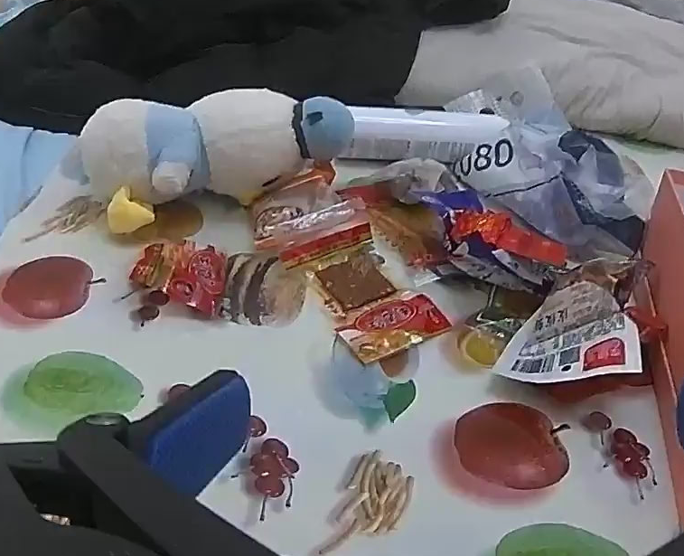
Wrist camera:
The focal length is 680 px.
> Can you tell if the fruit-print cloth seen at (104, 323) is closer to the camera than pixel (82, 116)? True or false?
True.
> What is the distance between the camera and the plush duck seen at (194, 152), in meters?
Estimated at 0.607 meters.
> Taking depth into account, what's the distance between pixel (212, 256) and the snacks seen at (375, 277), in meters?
~0.147 meters
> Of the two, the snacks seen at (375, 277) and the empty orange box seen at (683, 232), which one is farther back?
That's the snacks.
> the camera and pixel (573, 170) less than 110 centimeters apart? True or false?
True.
